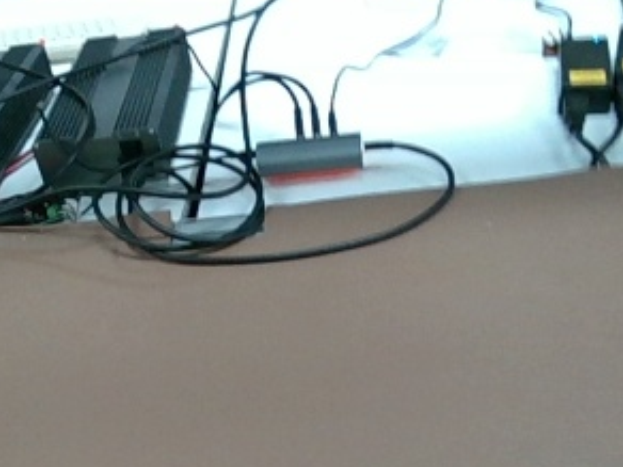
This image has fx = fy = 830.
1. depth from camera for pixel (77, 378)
Measured from the camera, pixel (77, 378) is 22.3in away.
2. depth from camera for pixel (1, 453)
Measured from the camera, pixel (1, 453) is 20.2in away.
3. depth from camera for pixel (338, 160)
Measured from the camera, pixel (338, 160) is 29.4in away.
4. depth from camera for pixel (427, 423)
Measured from the camera, pixel (427, 423) is 19.8in away.
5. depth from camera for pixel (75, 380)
Measured from the camera, pixel (75, 380) is 22.2in away.
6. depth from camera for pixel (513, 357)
Measured from the camera, pixel (513, 357) is 21.4in away.
